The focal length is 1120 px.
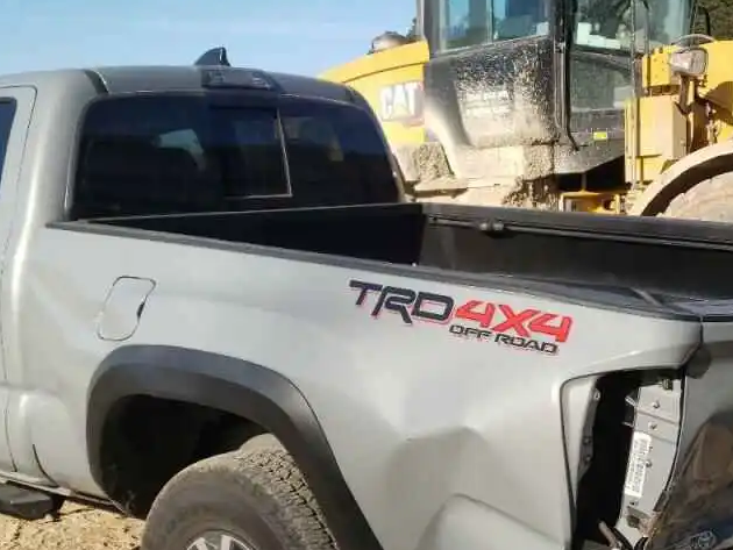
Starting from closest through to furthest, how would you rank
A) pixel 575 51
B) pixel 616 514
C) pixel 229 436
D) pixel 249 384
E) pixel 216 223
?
pixel 616 514
pixel 249 384
pixel 229 436
pixel 216 223
pixel 575 51

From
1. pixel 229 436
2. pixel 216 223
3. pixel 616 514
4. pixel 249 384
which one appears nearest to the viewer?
pixel 616 514

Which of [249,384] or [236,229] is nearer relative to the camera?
[249,384]

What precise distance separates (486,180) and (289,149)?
3.81 m

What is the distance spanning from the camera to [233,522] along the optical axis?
307cm

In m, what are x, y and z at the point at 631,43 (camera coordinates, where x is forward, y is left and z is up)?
(8.28, -1.94, 1.69)

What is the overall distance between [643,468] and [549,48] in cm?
599

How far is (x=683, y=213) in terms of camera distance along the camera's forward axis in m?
6.45

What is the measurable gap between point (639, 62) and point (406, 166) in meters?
1.99

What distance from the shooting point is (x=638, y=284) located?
4481 mm

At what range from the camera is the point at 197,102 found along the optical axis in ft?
14.5

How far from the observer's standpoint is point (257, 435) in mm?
3360

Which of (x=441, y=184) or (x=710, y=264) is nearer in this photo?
(x=710, y=264)

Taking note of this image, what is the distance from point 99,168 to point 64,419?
949mm

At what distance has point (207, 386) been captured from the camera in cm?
310

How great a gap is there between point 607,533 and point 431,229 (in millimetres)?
2955

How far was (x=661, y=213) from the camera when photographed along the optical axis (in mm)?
6780

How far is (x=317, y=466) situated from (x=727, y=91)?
17.4ft

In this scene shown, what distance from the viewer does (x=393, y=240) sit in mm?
5110

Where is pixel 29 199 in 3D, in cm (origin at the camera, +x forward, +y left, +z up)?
(388, 116, 26)

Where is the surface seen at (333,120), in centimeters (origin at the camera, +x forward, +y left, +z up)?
(494, 15, 68)

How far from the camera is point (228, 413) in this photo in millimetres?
3381

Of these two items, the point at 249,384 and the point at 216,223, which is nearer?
the point at 249,384
